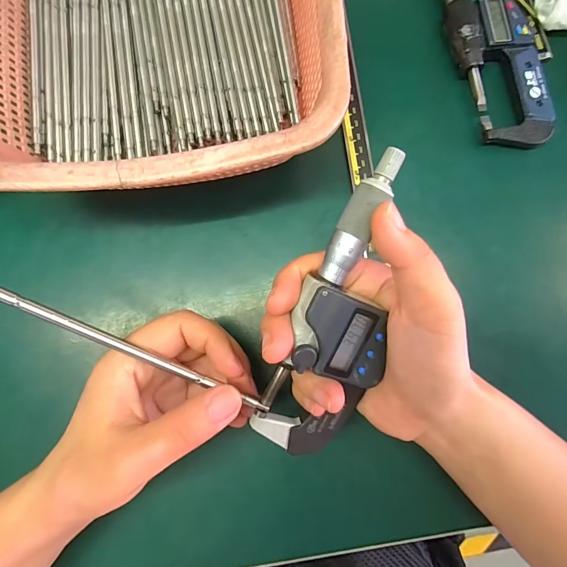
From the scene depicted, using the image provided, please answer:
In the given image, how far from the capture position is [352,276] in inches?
7.40

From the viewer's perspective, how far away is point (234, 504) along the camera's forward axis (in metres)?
0.24

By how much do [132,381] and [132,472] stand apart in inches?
1.60

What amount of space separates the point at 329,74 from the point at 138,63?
148 millimetres

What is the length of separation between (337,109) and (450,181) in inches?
4.67

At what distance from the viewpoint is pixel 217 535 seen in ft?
0.77

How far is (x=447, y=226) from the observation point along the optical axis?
253mm

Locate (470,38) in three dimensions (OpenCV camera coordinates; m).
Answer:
(0.131, -0.172, 0.240)

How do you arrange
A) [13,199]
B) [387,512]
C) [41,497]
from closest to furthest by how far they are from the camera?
[41,497], [387,512], [13,199]

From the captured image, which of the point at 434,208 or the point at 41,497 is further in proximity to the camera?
the point at 434,208

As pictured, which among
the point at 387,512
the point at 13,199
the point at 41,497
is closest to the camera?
the point at 41,497

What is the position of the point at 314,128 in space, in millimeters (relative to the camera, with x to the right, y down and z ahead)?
(16, -79, 182)

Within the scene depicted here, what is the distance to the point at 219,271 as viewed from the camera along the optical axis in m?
0.26

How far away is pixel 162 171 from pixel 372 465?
211mm

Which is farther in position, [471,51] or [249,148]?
[471,51]

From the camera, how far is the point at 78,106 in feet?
0.81

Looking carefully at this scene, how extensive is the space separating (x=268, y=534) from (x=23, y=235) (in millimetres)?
255

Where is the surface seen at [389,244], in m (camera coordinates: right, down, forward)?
(0.046, -0.017, 0.155)

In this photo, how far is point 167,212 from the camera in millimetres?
258

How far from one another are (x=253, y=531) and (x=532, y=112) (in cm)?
33.1

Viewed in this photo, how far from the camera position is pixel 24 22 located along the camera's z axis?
9.91 inches

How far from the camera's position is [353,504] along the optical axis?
235 millimetres
